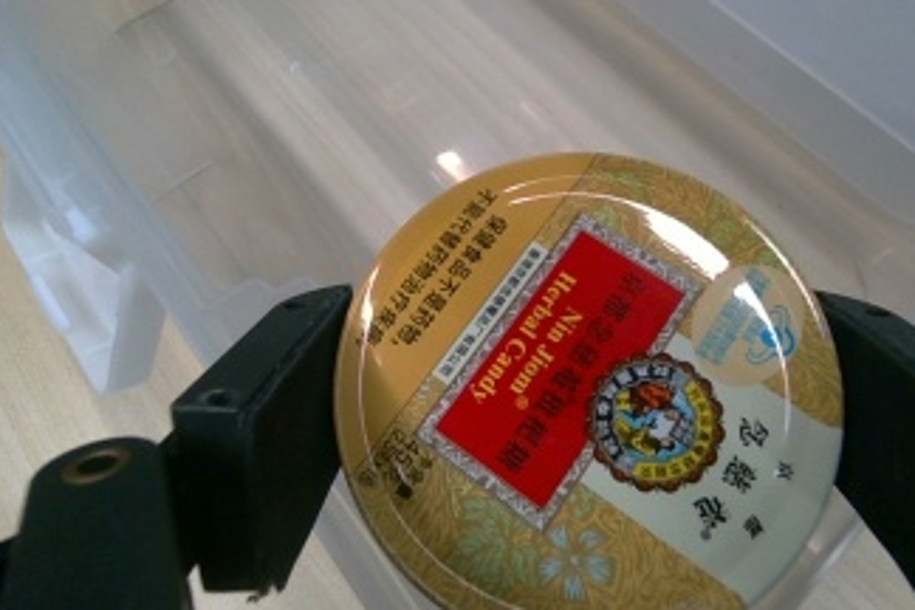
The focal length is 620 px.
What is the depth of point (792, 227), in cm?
23.5
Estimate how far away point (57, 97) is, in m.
0.132
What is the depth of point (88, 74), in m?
0.264
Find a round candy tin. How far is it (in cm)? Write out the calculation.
Pixel: (591, 391)
Opposite edges: (340, 384), (840, 384)
Size in pixels = 840 - 340 = 500 px
True size ~ 5.9 cm
Depth = focal length * true size / size in pixels = 620 * 5.9 / 500 = 7.3 cm
